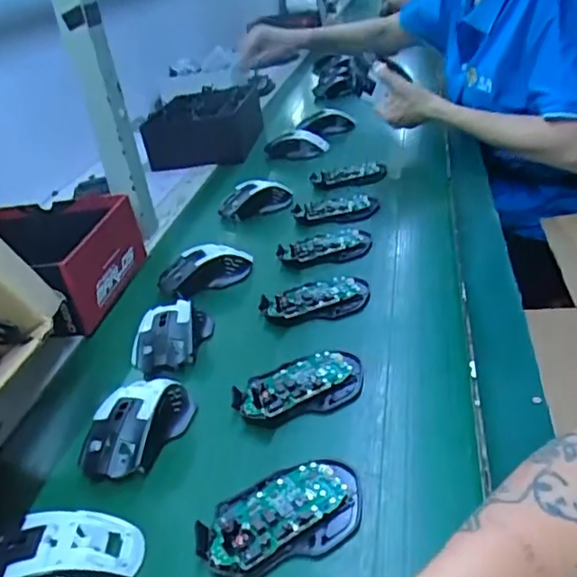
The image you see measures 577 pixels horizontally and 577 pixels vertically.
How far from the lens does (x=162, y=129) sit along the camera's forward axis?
3.563 feet

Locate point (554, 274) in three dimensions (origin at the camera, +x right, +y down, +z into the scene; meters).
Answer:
(0.431, -0.023, 0.980)

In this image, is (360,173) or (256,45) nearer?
(360,173)

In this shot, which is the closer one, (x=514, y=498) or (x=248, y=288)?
(x=514, y=498)

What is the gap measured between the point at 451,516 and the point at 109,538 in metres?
0.231

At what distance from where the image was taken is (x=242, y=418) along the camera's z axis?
1.628ft

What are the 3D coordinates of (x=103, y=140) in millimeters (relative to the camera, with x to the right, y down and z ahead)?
(-235, -188, 764)

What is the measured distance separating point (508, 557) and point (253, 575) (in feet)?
0.534

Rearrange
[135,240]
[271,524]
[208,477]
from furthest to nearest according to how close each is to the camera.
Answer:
[135,240]
[208,477]
[271,524]

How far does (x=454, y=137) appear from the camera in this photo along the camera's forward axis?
941mm

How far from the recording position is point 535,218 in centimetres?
100.6

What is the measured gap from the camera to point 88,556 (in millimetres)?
382

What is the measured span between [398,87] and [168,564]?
0.730 m

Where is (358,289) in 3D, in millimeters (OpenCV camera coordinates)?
(74, 1, 641)

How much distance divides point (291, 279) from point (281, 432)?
9.64 inches

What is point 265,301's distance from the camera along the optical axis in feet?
2.076

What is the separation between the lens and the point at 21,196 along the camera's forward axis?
1.092 m

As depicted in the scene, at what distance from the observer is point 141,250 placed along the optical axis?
788 mm

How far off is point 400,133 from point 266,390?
2.042ft

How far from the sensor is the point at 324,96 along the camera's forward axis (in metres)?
1.367

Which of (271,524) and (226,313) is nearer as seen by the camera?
(271,524)

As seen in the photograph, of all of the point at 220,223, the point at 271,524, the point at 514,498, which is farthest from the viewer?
the point at 220,223

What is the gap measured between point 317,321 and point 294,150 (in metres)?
0.539
